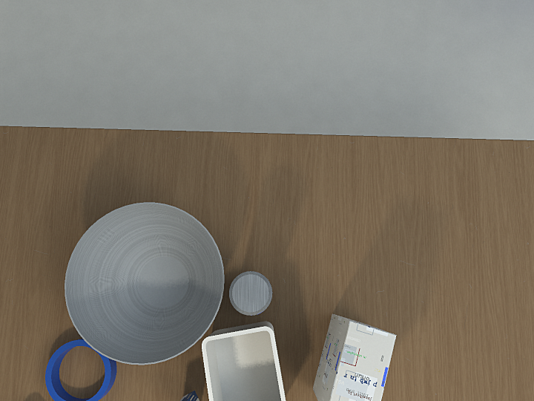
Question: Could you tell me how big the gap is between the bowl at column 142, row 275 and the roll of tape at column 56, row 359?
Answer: ~1.9 inches

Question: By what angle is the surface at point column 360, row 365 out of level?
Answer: ~0 deg

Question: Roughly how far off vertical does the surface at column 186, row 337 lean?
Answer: ~26 deg

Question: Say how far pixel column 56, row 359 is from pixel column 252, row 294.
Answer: ~12.4 inches

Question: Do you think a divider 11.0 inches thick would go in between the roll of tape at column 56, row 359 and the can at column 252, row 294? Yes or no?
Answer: no

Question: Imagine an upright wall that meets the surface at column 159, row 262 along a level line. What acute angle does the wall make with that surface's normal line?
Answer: ~0 deg

